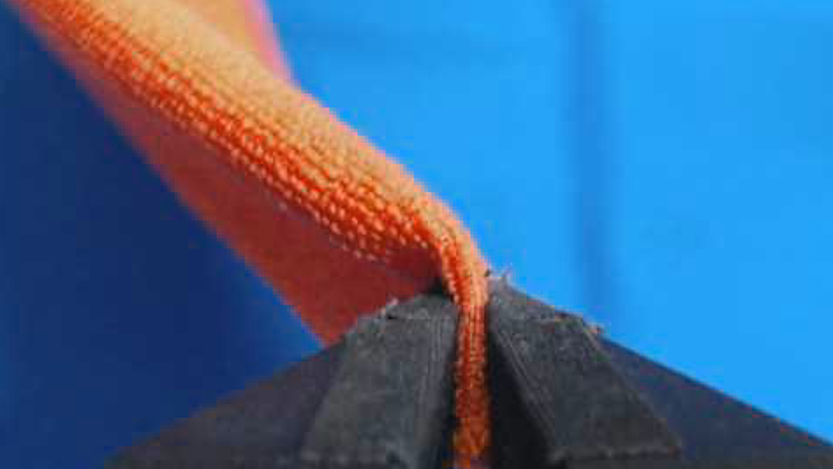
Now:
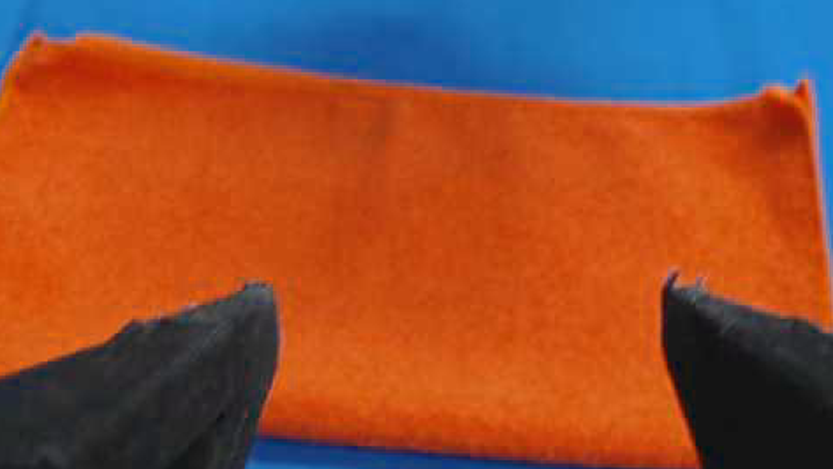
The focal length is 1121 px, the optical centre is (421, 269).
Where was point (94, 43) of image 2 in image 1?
out of view
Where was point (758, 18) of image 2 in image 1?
out of view
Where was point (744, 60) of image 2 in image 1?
out of view
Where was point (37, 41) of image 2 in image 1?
out of view
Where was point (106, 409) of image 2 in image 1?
on the gripper
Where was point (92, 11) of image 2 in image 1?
out of view
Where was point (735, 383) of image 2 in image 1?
on the gripper
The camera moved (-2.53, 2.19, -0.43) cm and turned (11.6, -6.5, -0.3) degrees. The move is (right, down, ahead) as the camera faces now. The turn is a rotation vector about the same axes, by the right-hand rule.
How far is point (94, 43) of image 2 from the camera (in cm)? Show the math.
Same point in image 1: out of view, so can't triangulate
Depth by eye ≈ 41.3 cm
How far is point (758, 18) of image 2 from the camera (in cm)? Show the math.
Same point in image 1: out of view, so can't triangulate
Depth by eye ≈ 43.8 cm
